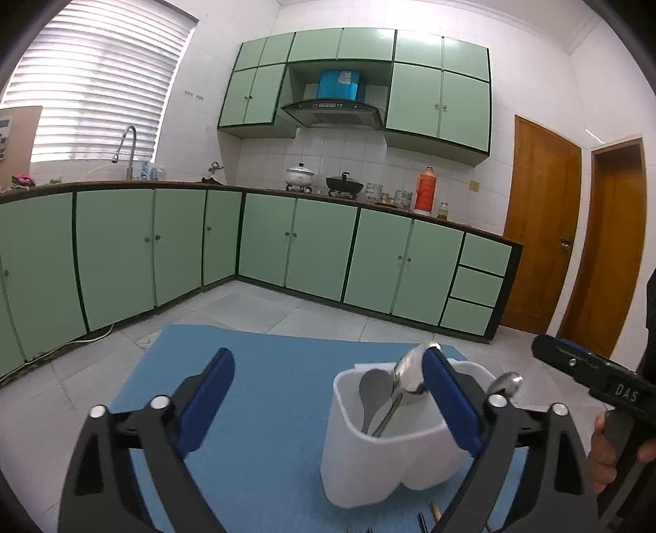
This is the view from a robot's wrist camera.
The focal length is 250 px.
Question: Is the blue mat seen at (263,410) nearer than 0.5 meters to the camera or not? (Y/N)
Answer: Y.

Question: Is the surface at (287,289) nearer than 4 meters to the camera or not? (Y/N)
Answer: Y.

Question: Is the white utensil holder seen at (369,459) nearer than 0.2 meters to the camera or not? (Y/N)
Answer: Y.

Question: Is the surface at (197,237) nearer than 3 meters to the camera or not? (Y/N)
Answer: Y.

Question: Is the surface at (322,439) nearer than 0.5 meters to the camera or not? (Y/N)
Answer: Y.

